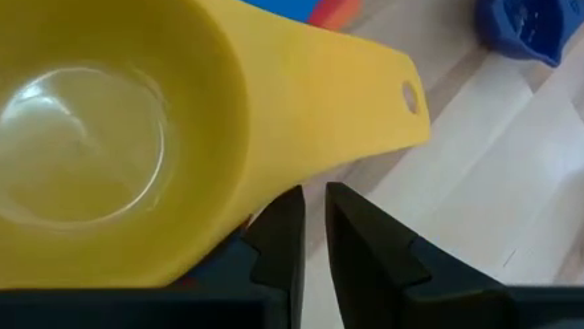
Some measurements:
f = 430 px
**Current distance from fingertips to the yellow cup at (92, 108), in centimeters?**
From the fingertips, the distance to the yellow cup at (92, 108) comes to 5.8 cm.

